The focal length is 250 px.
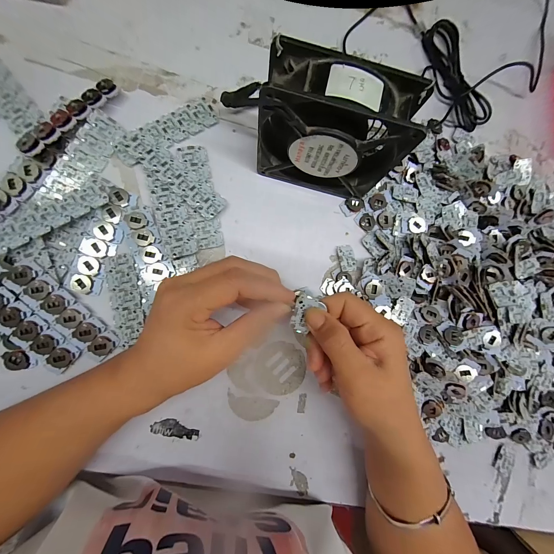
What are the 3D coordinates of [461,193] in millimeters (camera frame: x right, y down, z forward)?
(216, -98, 298)

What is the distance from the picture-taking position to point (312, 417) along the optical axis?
0.271 m

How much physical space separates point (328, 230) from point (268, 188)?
3.21 inches

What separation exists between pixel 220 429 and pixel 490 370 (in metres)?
0.287

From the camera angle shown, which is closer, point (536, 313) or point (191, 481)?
point (191, 481)

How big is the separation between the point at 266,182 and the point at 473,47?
0.343 meters

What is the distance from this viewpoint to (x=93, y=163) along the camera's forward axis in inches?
9.92

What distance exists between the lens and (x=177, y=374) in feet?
0.562

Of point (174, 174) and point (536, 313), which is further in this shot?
point (536, 313)

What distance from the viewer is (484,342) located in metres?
0.270

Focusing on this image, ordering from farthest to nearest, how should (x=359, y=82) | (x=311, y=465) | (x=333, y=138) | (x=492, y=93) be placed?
1. (x=492, y=93)
2. (x=311, y=465)
3. (x=333, y=138)
4. (x=359, y=82)

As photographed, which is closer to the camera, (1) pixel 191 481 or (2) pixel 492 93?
(1) pixel 191 481

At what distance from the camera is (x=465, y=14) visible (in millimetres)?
343

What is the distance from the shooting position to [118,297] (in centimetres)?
24.8

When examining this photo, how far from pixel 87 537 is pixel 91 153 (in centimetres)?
30.3

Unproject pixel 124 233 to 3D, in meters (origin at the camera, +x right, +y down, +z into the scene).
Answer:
(-0.151, -0.043, 0.252)

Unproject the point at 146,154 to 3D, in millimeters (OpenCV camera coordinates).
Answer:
(-130, -122, 254)

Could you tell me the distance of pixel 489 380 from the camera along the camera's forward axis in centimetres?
27.5

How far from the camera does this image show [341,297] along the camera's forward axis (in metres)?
0.206

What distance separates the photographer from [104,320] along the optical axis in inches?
9.64

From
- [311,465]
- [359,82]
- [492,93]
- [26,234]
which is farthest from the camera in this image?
[492,93]

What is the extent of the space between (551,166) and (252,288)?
44.8cm

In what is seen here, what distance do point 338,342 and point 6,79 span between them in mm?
398
